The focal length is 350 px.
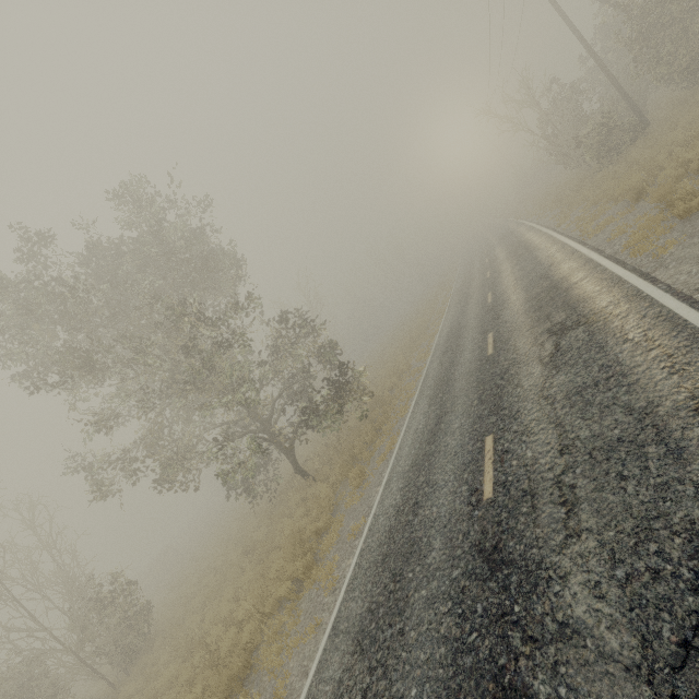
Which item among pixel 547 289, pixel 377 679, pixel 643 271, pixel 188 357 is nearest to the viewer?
pixel 377 679

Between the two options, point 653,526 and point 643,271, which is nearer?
point 653,526

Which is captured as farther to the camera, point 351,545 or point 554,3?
point 554,3

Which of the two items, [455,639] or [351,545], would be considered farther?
[351,545]

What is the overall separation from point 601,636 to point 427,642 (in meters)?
2.12

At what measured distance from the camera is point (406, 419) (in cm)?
1216

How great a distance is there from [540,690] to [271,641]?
685 centimetres

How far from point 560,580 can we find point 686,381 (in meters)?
2.97

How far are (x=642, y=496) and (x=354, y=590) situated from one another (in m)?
5.13

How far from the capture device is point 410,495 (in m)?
7.63

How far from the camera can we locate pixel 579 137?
19953mm

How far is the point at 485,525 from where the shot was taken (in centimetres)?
507

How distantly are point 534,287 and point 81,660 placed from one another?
22105 millimetres

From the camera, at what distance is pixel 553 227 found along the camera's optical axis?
18359 mm

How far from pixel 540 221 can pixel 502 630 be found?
25.1m

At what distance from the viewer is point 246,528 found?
1923 centimetres

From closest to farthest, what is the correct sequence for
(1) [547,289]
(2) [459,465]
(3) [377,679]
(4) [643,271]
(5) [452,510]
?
(3) [377,679], (5) [452,510], (2) [459,465], (4) [643,271], (1) [547,289]

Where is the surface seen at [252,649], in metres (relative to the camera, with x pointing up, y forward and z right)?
(-7.18, 8.38, -2.32)

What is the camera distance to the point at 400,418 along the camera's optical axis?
13.4m

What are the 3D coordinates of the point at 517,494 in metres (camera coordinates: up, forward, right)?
(-2.10, 5.07, 2.43)

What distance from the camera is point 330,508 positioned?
37.3 feet

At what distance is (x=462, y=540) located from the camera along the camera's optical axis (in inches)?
205

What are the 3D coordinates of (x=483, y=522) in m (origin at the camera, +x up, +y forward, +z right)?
(-2.55, 5.16, 1.97)
